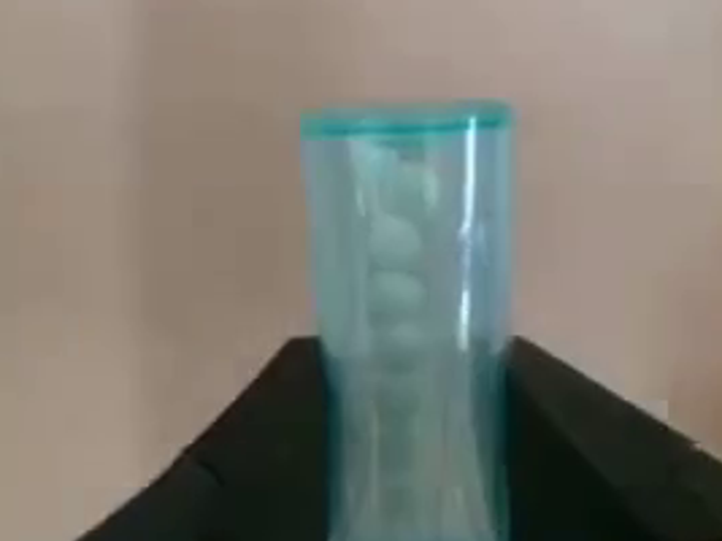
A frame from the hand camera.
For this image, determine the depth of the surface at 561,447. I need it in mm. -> Looks like 84 millimeters.
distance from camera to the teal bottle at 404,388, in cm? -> I'd say 9.5 centimeters.
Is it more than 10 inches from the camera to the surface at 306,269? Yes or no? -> No
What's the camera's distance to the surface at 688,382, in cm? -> Depth: 15.2 centimeters.
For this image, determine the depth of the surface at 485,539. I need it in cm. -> It's about 9.9 centimeters away.
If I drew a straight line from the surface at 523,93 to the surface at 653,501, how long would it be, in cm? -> They're about 8.0 centimeters apart.
